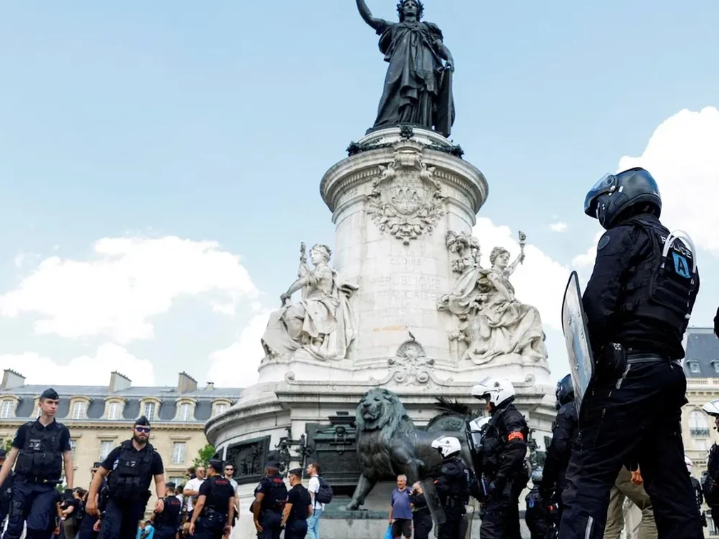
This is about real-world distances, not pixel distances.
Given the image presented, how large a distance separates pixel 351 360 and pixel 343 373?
0.48 meters

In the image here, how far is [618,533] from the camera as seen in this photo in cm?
812

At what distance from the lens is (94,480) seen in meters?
8.64

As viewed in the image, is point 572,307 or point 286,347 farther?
point 286,347

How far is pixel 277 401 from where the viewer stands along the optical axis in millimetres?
15053

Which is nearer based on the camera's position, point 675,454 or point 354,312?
point 675,454

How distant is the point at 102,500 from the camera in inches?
379

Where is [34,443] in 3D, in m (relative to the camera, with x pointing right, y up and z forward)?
(-3.71, -2.00, 9.05)

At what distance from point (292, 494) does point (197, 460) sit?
43.3 m

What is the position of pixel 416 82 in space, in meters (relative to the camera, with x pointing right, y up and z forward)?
(1.56, 5.14, 20.75)

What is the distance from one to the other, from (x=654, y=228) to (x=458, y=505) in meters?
5.78

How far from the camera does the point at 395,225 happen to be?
17.6 metres

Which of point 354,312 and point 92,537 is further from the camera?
point 354,312

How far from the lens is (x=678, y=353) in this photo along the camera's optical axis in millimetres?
4674

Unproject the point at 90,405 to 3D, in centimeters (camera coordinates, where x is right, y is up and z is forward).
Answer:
(-2063, -1049, 6054)

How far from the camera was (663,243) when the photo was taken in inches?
187

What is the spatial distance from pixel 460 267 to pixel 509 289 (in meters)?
1.26

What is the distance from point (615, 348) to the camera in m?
4.47

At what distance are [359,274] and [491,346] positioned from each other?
3437mm

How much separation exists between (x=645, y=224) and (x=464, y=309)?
12.0 m

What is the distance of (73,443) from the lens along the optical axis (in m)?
57.0

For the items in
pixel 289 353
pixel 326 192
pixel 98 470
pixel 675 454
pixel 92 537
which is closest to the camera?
pixel 675 454

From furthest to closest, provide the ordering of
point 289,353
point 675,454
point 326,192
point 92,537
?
point 326,192
point 289,353
point 92,537
point 675,454
